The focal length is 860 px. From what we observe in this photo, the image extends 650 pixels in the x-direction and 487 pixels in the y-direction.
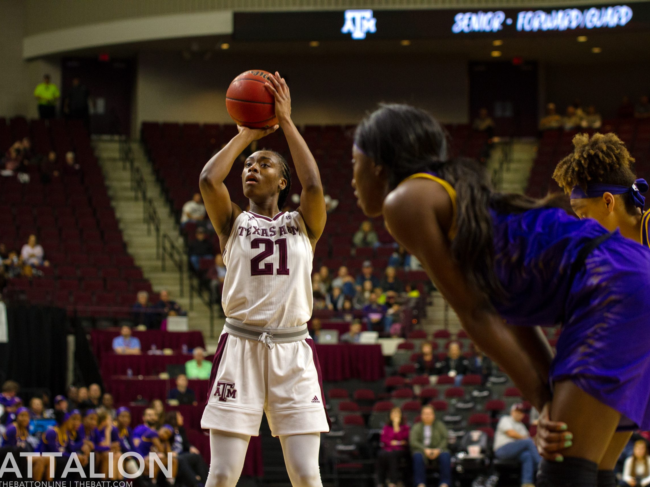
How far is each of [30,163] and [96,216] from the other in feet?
7.70

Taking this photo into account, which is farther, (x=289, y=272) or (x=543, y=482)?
(x=289, y=272)

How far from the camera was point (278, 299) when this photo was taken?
4.01m

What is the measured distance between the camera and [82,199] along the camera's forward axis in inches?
738

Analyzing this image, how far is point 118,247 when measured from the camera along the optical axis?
57.2 ft

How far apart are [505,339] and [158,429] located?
8.61m

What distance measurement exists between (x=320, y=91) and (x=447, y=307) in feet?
33.2

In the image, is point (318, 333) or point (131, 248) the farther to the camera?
point (131, 248)

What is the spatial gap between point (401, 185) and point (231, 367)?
177 cm

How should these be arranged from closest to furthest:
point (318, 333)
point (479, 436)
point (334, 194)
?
1. point (479, 436)
2. point (318, 333)
3. point (334, 194)

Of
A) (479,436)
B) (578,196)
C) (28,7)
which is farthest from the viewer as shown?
(28,7)

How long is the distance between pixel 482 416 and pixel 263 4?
12.7m

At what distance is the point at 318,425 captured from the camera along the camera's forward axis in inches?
156

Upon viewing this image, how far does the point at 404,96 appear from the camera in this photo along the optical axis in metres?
23.9

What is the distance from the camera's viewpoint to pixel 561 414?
7.79ft

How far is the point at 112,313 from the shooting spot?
14822mm

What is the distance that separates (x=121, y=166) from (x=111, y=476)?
45.7 feet

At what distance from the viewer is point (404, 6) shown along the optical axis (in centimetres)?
2037

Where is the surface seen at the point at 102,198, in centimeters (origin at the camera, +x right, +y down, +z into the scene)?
(-498, -101, 1927)

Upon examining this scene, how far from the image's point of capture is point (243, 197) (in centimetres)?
1887

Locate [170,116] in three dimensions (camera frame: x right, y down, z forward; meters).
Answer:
(-4.29, -3.53, 23.98)

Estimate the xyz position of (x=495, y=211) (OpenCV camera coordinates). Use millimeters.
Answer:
(496, -94, 2516)

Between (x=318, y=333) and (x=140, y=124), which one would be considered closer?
(x=318, y=333)
